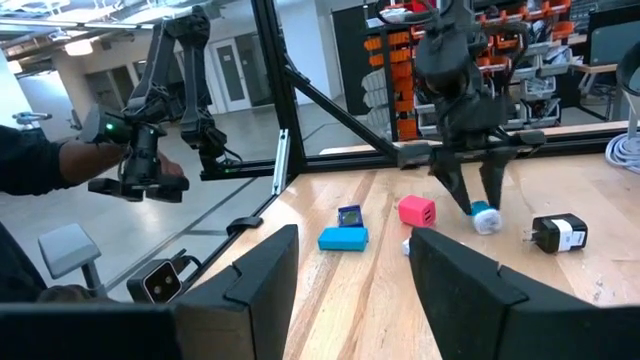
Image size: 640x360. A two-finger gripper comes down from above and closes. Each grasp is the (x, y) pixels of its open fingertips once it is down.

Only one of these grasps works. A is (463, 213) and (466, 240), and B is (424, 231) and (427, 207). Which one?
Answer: B

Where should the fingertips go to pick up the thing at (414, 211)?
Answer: [[390, 218], [446, 217]]

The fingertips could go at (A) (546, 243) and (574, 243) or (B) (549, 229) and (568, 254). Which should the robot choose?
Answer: B

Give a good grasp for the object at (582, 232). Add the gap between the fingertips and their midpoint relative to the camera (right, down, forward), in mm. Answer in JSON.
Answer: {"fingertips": [[529, 243], [591, 242]], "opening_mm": 58, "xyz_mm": [258, 66, 345]}

